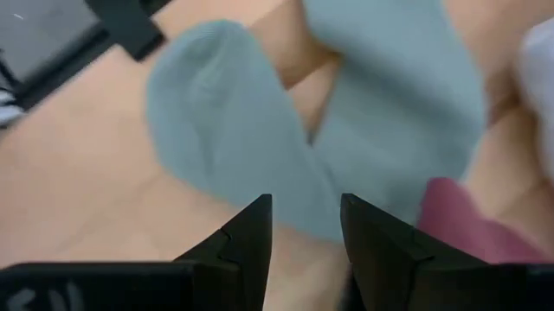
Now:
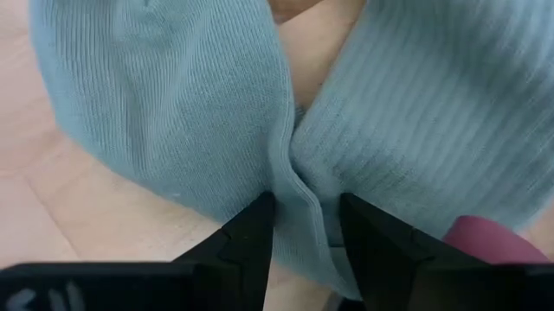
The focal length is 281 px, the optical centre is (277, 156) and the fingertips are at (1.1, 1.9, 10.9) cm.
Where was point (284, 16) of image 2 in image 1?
[289, 85]
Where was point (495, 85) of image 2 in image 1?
[432, 112]
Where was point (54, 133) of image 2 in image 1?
[159, 174]
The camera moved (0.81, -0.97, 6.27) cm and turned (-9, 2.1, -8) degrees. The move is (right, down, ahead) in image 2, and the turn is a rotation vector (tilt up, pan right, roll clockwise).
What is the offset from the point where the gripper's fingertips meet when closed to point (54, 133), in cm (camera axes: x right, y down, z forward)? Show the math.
In image 1: (159, 174)
Lens distortion: small
Without the rotation = (159, 174) rotated by (9, -2.1, 8) degrees = (148, 112)
Parallax in x = 148 - 54 = 94 px
Pixels from centre = 148 - 277 = -129 px
Depth = (focal length × move right - pixels from centre × move ahead) / parallax = (281 × 0.81 - (-129) × 6.27) / 94 = (227.61 - (-808.83)) / 94 = 1036.44 / 94 = 11.0 cm
Right of the camera = (x - centre x) × depth / focal length = (54 - 277) × 11.0 / 281 = -8.7 cm
Down from the camera = (y - centre y) × depth / focal length = (133 - 156) × 11.0 / 281 = -0.9 cm
From the fingertips = (right, down, depth) - fingertips = (-8.7, -0.9, 11.0) - (1.1, 1.9, 10.9) = (-9.8, -2.8, 0.1) cm
Between the fingers? no
